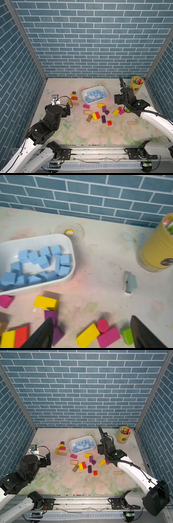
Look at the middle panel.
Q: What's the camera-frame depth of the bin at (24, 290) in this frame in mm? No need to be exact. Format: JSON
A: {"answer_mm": 275}
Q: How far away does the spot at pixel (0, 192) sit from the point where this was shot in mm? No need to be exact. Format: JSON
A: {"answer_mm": 492}
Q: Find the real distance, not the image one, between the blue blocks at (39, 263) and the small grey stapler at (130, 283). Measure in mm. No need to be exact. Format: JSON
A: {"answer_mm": 304}
